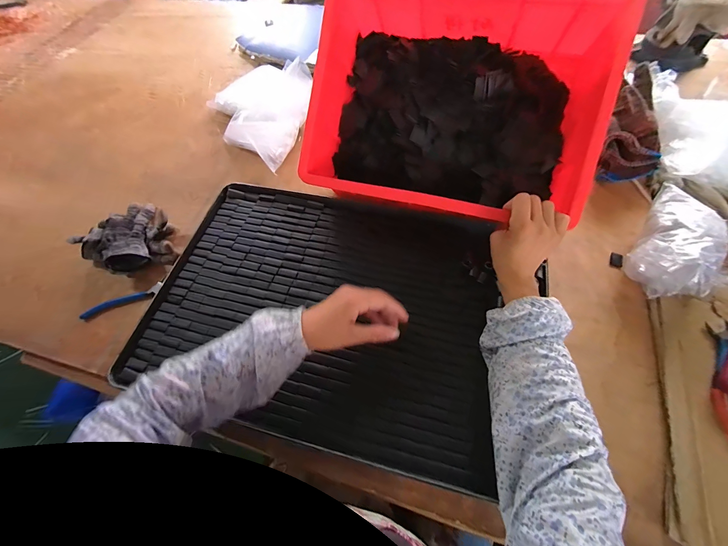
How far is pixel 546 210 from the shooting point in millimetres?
399

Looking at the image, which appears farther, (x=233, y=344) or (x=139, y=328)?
(x=139, y=328)

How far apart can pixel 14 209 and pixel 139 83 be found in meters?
0.465

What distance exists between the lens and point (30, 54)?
0.987 m

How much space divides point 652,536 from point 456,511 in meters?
0.214

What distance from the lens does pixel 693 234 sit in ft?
1.413

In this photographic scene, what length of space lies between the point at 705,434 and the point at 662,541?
134mm

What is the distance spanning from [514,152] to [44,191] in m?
0.928

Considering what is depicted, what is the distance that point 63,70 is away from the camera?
93.6cm

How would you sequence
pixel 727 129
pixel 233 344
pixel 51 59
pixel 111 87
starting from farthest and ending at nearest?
1. pixel 51 59
2. pixel 111 87
3. pixel 727 129
4. pixel 233 344

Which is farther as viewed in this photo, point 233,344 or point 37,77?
point 37,77

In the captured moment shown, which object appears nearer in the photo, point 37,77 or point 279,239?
point 279,239

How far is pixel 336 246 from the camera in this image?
53.6 cm

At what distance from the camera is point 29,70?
947 mm

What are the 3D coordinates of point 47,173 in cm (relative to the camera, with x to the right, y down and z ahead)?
(-69.7, -21.8, 68.5)

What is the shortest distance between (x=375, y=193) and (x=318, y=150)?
121 mm

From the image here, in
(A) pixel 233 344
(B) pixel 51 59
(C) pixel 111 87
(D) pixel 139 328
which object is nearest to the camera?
(A) pixel 233 344

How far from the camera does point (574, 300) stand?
484 mm

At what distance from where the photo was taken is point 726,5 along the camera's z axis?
63.7 centimetres

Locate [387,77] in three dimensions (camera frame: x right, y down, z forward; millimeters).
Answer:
(39, -328, 523)

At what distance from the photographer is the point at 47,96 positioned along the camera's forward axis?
0.863 m

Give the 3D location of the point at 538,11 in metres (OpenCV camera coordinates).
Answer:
(0.243, -0.363, 0.432)

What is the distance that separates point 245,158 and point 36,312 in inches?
18.02
